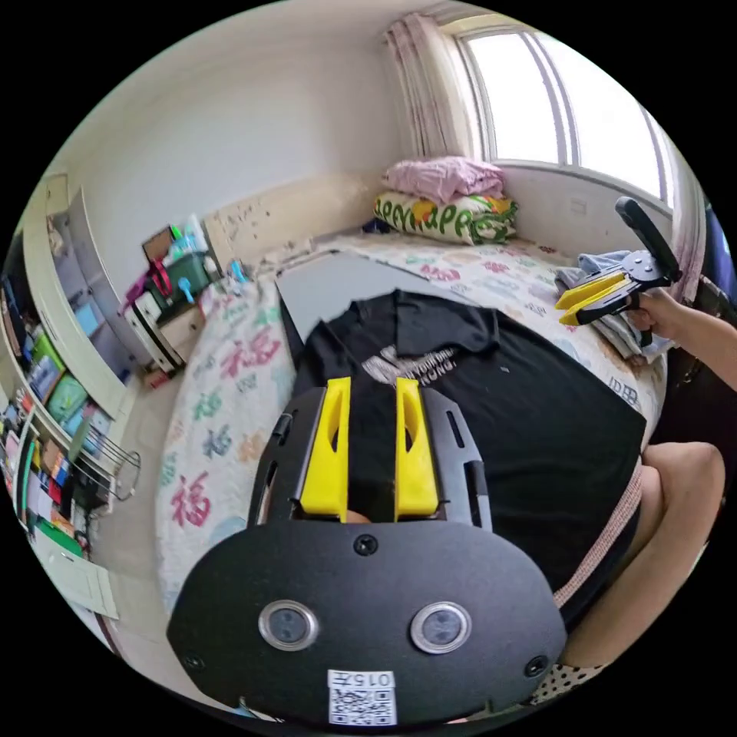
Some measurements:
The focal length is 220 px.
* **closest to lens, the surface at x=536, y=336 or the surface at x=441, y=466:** The surface at x=441, y=466
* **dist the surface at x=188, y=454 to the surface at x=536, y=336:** 832 mm
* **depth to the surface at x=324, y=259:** 1205 mm
